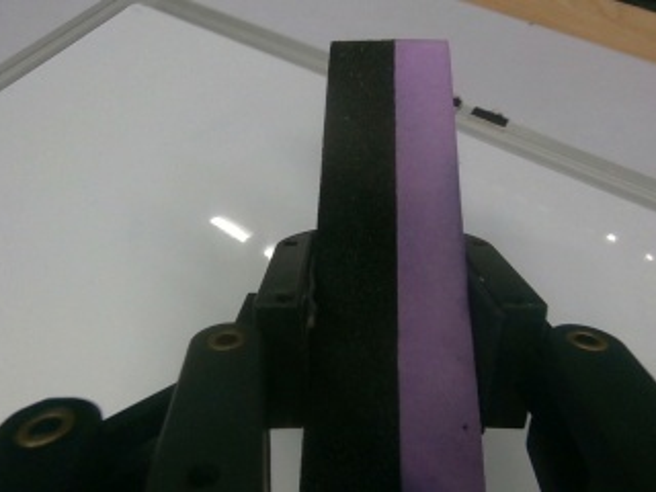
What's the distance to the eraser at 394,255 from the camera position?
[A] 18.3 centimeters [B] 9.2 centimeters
[B]

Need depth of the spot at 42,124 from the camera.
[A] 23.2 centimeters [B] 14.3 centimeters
[A]

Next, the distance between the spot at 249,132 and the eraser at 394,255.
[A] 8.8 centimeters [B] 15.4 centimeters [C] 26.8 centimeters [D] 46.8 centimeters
[B]

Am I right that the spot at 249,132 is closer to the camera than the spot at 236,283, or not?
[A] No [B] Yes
[A]

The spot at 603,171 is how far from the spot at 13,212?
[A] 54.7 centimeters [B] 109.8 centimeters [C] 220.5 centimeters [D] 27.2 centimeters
[D]

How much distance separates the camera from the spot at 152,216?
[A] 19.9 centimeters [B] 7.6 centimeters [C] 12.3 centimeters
[A]

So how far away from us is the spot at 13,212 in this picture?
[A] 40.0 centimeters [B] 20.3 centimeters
[B]

